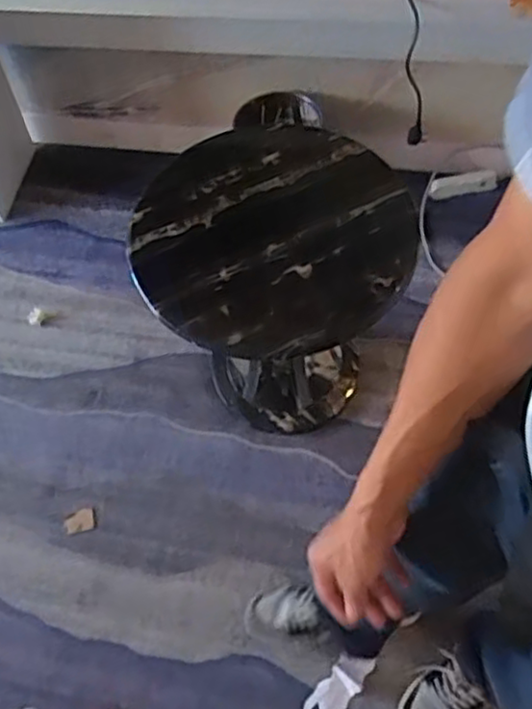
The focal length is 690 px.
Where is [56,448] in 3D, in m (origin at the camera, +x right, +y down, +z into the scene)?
(-0.515, 0.228, 1.684)

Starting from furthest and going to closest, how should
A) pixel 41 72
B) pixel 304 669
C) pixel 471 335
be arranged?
1. pixel 41 72
2. pixel 304 669
3. pixel 471 335

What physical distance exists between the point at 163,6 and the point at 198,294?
572 millimetres

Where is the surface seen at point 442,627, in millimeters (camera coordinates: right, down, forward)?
(318, 493, 1349)

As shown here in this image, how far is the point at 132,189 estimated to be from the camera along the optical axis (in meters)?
2.07

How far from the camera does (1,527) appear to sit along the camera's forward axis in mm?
1576

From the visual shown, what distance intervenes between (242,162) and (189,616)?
917 mm

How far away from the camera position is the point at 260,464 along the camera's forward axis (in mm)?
1597

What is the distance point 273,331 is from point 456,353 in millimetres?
571

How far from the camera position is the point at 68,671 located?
4.645 ft

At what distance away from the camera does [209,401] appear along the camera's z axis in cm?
169.5

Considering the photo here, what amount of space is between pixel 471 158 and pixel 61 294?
1.17m

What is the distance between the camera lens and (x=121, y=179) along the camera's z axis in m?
2.07

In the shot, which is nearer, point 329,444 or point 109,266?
point 329,444

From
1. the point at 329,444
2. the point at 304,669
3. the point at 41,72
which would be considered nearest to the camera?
the point at 304,669

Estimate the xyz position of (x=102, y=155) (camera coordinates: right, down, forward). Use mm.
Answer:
(-520, -633, 2098)

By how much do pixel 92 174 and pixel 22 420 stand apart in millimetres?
804

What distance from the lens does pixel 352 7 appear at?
1142 millimetres

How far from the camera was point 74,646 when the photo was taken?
1436 mm

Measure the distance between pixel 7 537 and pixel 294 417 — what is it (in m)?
0.70

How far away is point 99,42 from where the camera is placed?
5.238 feet

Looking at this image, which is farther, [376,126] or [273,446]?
[376,126]

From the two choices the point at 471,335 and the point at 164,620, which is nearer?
the point at 471,335
